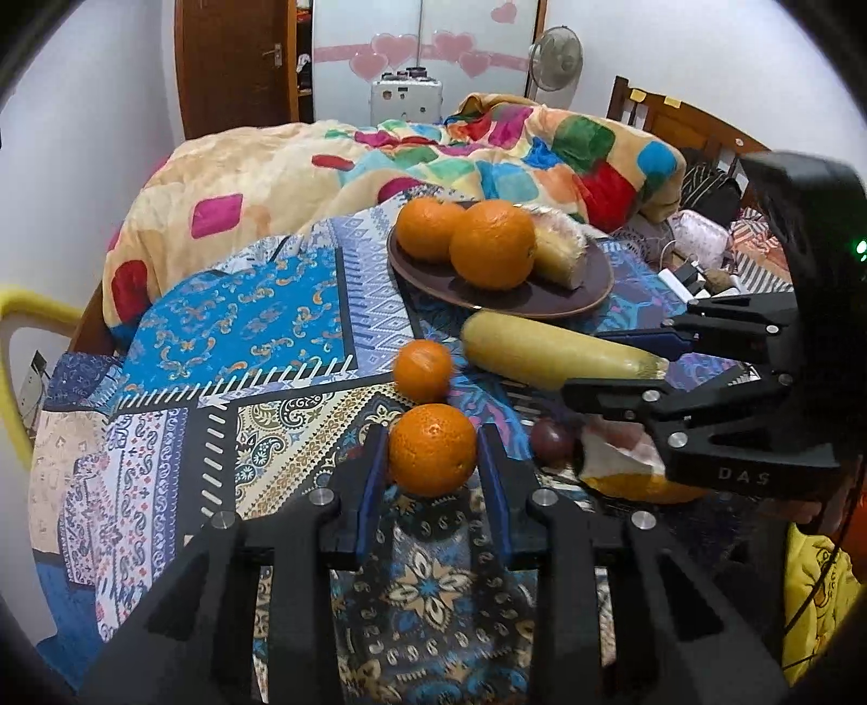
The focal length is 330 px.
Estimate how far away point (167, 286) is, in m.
0.41
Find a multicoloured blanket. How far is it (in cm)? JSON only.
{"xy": [239, 187], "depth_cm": 44.1}
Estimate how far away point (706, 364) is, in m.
0.21
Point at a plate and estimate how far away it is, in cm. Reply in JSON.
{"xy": [534, 299], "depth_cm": 24.0}
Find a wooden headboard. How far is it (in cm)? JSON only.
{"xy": [678, 123], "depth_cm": 86.8}
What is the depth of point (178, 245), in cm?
40.1
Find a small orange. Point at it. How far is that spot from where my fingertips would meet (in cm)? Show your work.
Where the fingertips would meet: at (434, 436), depth ≈ 13.1 cm
Small orange: at (432, 441), depth ≈ 11.3 cm
Ahead = object depth - fingertip depth = 11.3 - 13.1 = -1.8 cm
Right of the fingertips ≈ -0.1 cm
Down from the fingertips ≈ -0.3 cm
Distance = √(ahead² + right² + down²) = √((-1.8)² + (-0.1)² + (-0.3)²) = 1.8 cm
